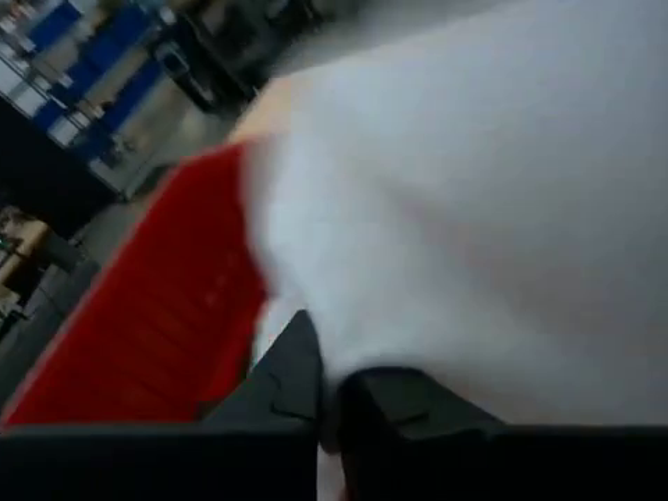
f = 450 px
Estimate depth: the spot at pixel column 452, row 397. 6.6 cm
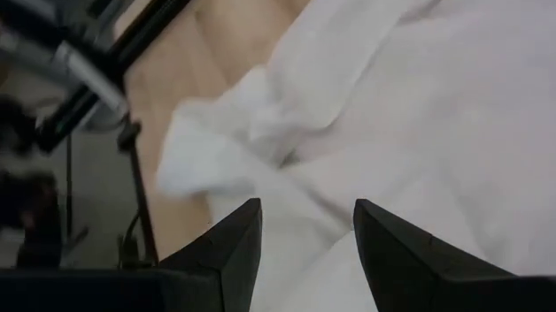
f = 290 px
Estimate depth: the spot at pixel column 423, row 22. 27.1 cm
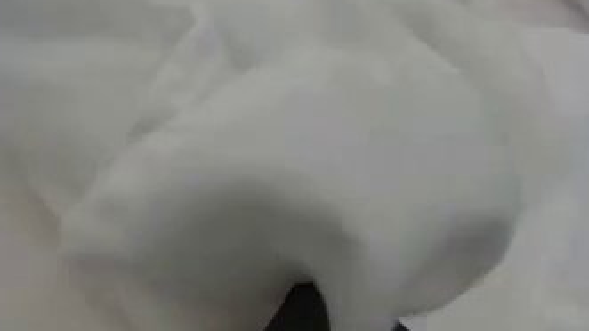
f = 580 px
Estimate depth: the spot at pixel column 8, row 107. 15.4 cm
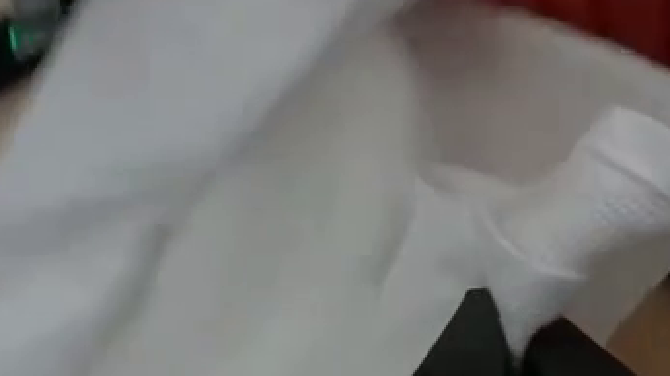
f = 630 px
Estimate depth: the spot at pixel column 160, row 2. 33.0 cm
